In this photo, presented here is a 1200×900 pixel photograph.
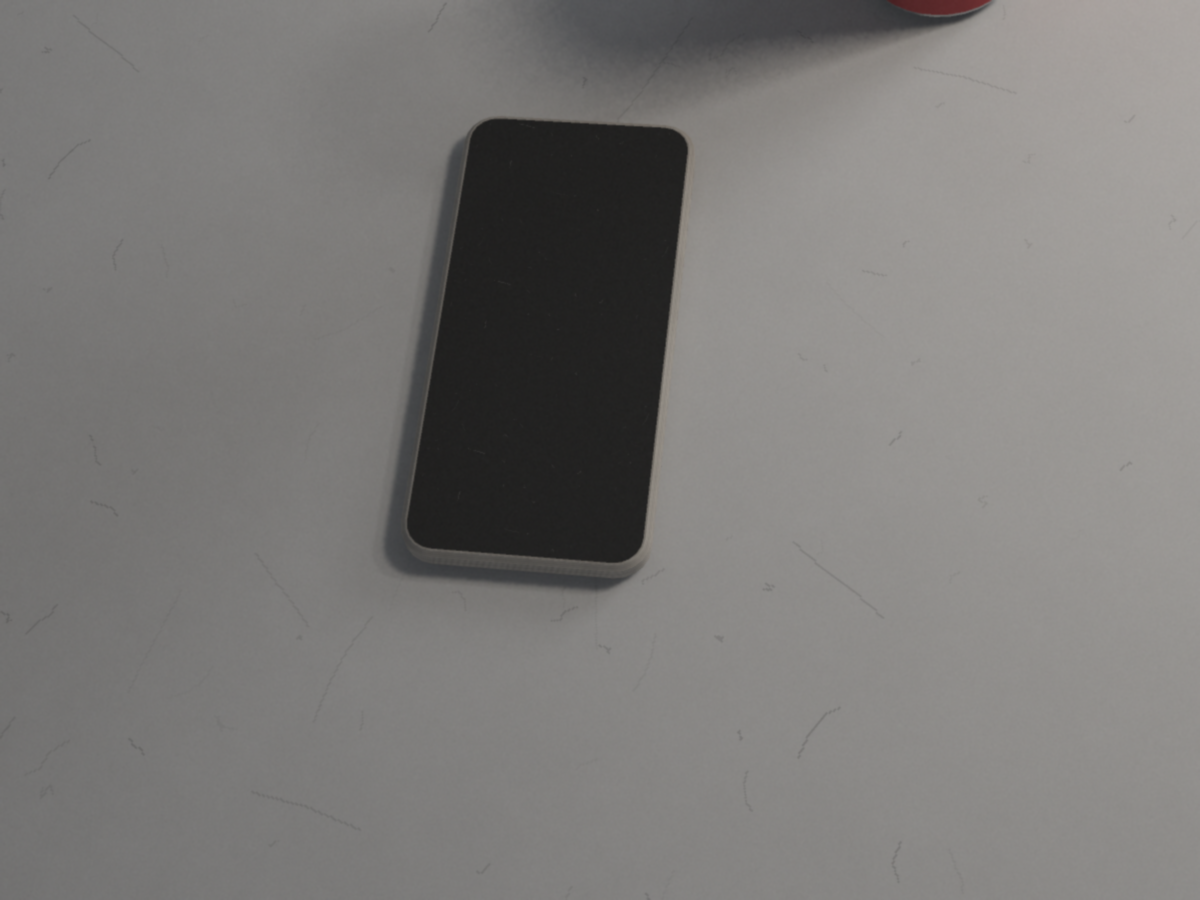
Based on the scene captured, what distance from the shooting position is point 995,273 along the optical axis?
62.0 cm

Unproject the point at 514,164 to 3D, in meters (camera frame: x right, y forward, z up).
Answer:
(-0.026, 0.639, 0.087)

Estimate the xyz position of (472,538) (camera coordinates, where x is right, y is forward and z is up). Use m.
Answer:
(-0.036, 0.587, -0.025)

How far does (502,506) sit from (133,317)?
0.443 ft

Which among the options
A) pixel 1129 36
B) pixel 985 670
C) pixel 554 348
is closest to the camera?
pixel 985 670

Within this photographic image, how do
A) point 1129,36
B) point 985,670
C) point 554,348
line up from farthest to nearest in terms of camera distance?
point 1129,36
point 554,348
point 985,670

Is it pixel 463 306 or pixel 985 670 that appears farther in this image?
pixel 463 306

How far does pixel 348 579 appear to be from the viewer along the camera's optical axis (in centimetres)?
59.4

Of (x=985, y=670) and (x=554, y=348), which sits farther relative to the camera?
(x=554, y=348)

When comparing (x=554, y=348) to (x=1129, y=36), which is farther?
(x=1129, y=36)

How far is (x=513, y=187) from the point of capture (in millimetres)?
635

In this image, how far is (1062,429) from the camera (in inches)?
23.51

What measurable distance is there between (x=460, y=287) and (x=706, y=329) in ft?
0.244

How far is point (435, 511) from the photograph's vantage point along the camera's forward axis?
59.2 centimetres

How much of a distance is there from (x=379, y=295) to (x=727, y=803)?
0.189 m

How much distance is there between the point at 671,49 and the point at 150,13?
0.564 feet

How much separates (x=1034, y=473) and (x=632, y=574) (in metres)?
0.118

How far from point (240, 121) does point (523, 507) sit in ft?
0.552

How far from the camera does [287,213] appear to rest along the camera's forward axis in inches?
25.48

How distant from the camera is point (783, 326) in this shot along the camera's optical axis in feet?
2.026

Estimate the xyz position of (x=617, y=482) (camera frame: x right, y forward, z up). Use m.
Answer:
(0.005, 0.591, -0.009)

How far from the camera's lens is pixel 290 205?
2.127 feet

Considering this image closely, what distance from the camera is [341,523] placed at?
60.1 centimetres
